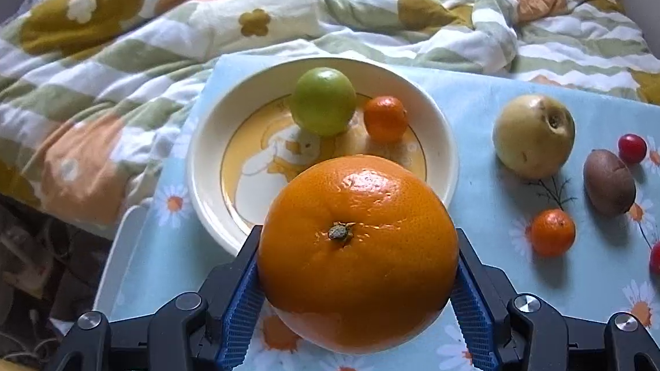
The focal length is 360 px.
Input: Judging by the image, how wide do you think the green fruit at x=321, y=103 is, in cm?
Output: 4.8 centimeters
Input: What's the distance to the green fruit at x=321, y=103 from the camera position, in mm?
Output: 262 millimeters
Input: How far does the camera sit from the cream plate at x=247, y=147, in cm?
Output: 28.3 centimeters
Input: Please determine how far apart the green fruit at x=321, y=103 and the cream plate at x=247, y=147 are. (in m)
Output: 0.075 meters
